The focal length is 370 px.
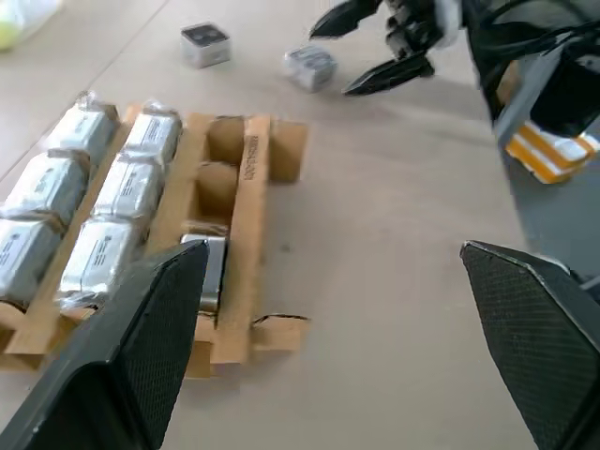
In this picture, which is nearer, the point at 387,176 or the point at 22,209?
the point at 22,209

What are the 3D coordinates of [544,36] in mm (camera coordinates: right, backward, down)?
(211, -316, -166)

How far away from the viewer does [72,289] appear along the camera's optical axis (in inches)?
6.64

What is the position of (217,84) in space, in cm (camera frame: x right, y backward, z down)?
(-8.0, -34.9, -13.5)

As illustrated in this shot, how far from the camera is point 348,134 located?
12.88 inches

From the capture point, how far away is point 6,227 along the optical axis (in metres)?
0.18

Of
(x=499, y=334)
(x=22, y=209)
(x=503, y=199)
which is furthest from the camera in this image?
(x=503, y=199)

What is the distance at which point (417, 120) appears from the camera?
35.0 centimetres

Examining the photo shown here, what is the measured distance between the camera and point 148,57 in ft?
1.18

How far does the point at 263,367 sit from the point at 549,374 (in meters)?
0.15

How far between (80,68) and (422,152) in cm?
31.8

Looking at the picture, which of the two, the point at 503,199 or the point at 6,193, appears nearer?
the point at 6,193

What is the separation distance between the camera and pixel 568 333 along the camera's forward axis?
0.06 meters

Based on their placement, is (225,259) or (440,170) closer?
(225,259)

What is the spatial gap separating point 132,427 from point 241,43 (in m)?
0.41

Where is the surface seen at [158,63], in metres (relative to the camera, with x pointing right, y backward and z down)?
(-0.138, -0.356, -0.160)

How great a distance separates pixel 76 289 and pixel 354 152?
227 millimetres

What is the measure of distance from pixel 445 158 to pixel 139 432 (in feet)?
1.04

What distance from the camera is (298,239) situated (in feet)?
0.83

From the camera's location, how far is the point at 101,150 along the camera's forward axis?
0.787 ft

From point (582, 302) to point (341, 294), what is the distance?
0.17 m

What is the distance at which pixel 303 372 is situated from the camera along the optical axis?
197 mm

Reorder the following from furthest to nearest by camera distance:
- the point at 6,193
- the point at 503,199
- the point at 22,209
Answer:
the point at 503,199, the point at 6,193, the point at 22,209
